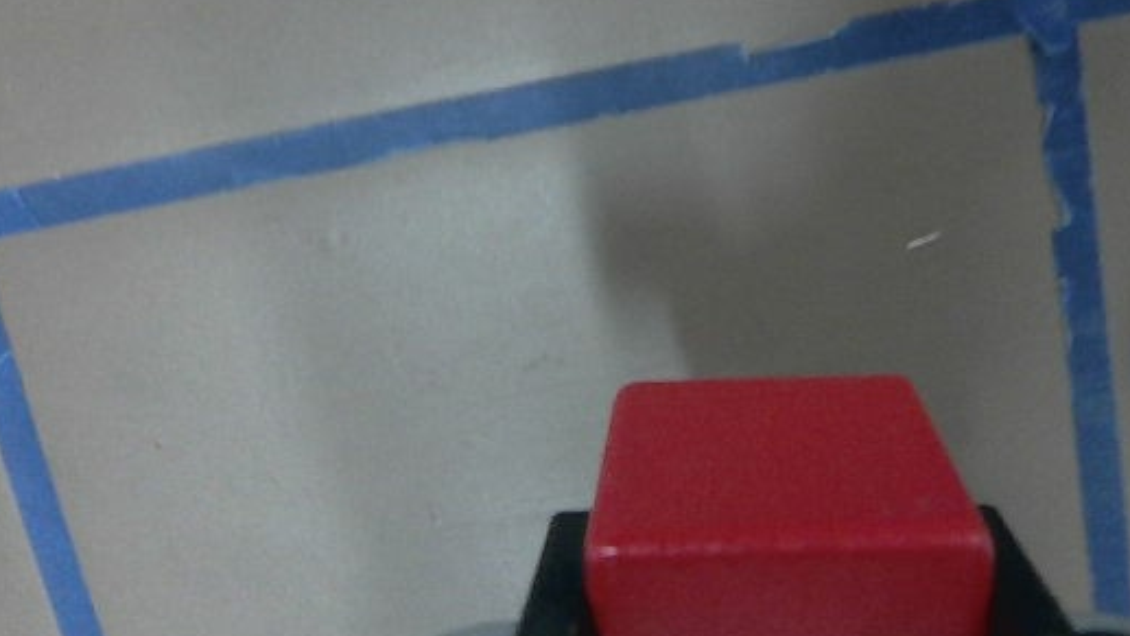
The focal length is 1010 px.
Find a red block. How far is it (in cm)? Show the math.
Location: (790, 547)
Edges: (586, 548), (991, 548)
Apparent size = 991 - 586 = 405 px
True size ~ 4.9 cm
Depth = focal length * true size / apparent size = 1010 * 4.9 / 405 = 12.2 cm
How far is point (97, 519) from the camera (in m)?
0.23
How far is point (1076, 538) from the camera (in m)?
0.23
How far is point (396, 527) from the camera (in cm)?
23.2
